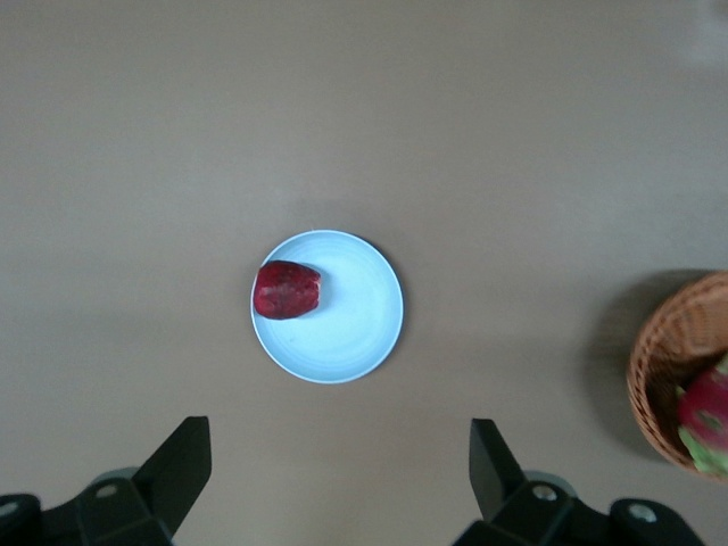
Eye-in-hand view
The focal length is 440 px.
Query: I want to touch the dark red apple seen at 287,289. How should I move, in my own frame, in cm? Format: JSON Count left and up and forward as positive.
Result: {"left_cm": 9, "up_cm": 2, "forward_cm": 37}
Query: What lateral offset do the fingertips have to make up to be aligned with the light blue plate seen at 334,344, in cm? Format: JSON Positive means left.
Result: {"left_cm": 3}
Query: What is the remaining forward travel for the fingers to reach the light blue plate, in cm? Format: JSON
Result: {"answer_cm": 42}
